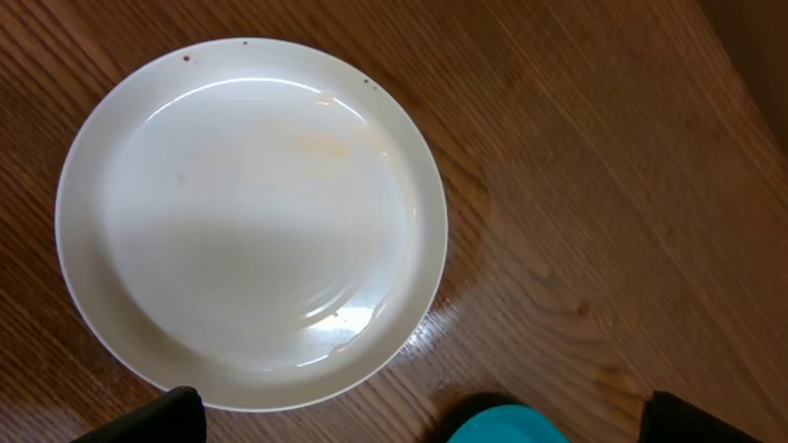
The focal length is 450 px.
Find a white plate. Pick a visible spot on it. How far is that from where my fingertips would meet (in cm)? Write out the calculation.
Where the fingertips would meet: pixel (418, 412), depth ≈ 9.5 cm
White plate: pixel (251, 223), depth ≈ 24.5 cm
Ahead = object depth − fingertip depth = 24.5 − 9.5 = 15.0 cm
Right of the fingertips ≈ -9.2 cm
Down from the fingertips ≈ -5.0 cm
Distance = √(ahead² + right² + down²) = √(15.0² + (-9.2)² + (-5.0)²) = 18.3 cm
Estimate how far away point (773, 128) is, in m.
0.400
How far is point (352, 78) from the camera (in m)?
0.246
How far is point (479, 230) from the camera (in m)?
0.301
